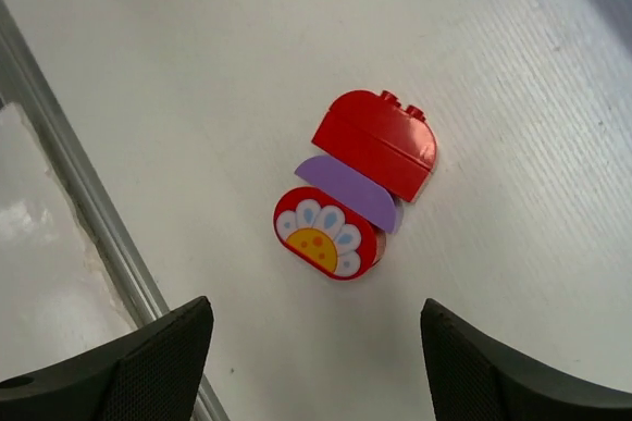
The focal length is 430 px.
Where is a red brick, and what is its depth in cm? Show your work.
Location: (376, 140)
Edge pixels: (331, 104), (433, 169)
Span in pixels = sqrt((433 - 331)**2 + (169 - 104)**2) = 121 px
Actual span ~ 6.4 cm
Distance = focal length * actual span / span in pixels = 430 * 6.4 / 121 = 22.7 cm
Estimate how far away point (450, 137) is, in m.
0.240
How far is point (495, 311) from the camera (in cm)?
24.6
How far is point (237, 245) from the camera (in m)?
0.286
